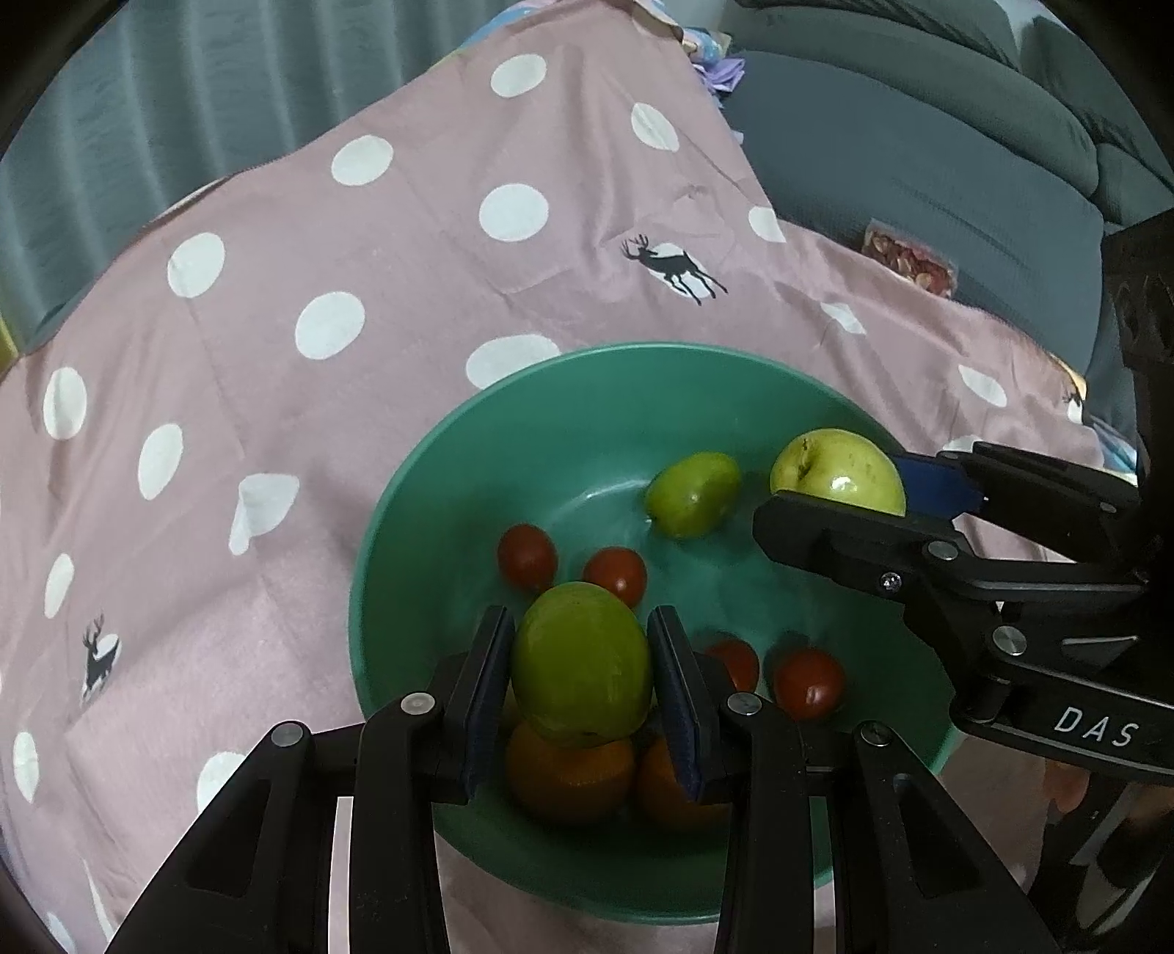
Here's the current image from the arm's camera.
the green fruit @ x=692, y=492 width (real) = 4.8 cm
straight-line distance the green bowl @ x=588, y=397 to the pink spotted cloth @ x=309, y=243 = 35.6 cm
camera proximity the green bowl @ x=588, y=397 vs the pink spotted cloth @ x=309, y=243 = the green bowl
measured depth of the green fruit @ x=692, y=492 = 19.7 cm
